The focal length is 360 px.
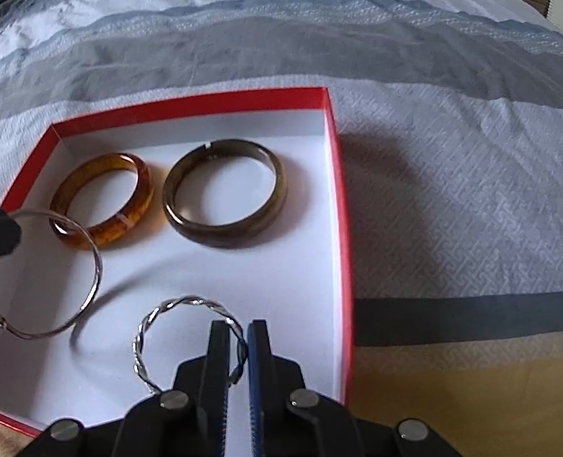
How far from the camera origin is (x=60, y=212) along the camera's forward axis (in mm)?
203

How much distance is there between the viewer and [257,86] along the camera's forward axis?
26.2 centimetres

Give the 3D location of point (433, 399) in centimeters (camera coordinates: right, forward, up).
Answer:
(6.8, 13.1, -7.3)

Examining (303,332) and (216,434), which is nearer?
(216,434)

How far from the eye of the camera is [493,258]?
0.546 feet

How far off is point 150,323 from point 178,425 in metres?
0.10

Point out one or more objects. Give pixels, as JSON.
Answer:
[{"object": "thin silver hoop bangle", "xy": [85, 305]}, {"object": "dark brown bangle", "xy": [226, 236]}, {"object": "twisted silver bangle", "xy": [151, 340]}, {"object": "red box", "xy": [335, 219]}, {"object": "amber bangle", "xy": [134, 212]}]

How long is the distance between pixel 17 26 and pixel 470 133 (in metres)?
0.95

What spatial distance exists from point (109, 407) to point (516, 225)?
0.24 meters

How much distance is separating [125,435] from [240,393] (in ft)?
0.30

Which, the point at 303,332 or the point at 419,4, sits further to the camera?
the point at 419,4

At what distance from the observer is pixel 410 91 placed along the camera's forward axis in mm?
252

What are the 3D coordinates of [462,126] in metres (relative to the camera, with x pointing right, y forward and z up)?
(0.134, 0.228, 0.074)

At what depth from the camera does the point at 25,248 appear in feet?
0.61

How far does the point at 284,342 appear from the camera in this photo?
154 mm

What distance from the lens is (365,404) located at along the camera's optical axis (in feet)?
0.44

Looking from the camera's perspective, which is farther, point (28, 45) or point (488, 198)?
point (28, 45)

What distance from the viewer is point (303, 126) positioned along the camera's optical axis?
0.22 meters
